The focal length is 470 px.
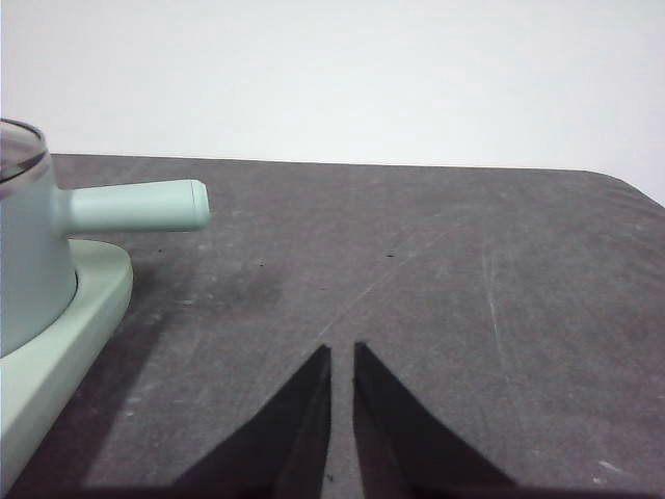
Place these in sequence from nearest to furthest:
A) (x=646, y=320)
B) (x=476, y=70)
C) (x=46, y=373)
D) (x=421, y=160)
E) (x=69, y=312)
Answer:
(x=46, y=373)
(x=69, y=312)
(x=646, y=320)
(x=476, y=70)
(x=421, y=160)

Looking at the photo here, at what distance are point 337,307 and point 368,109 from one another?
0.388 m

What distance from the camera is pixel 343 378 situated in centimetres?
31.3

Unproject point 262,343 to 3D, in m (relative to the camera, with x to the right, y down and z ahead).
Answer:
(-0.057, 0.070, 0.342)

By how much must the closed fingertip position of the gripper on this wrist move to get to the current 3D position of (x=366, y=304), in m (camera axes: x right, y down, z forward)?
(0.020, 0.017, 0.267)

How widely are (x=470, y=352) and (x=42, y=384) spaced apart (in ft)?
0.867

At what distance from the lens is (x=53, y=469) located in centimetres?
24.6

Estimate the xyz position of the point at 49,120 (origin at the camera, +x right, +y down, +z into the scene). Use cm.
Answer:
(-42.5, -18.7, 68.7)

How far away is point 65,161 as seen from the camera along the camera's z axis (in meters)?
0.671

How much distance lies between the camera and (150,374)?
12.19 inches

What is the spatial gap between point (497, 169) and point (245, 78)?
1.302ft

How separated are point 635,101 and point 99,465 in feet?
2.508

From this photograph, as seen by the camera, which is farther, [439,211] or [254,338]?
[439,211]

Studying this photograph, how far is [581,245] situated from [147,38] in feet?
1.982

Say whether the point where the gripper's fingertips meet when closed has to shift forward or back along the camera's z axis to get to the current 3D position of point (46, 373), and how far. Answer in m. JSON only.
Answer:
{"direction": "forward", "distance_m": 0.109}

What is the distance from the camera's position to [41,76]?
65.9 cm

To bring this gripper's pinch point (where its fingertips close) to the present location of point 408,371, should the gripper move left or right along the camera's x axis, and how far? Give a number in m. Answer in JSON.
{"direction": "right", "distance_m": 0.046}

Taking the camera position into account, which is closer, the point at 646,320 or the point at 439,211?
the point at 646,320

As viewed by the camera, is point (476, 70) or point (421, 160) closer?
point (476, 70)

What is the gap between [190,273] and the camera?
0.421 m

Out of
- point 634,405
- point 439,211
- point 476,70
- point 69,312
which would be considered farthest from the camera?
point 476,70

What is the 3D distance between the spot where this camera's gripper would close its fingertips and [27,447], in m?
0.185

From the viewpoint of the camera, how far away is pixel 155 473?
24.7 cm

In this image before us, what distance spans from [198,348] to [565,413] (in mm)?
247

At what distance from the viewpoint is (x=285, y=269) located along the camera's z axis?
1.428 ft

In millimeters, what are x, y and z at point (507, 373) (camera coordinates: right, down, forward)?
(115, 86, 323)

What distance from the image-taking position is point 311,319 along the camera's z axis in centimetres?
36.9
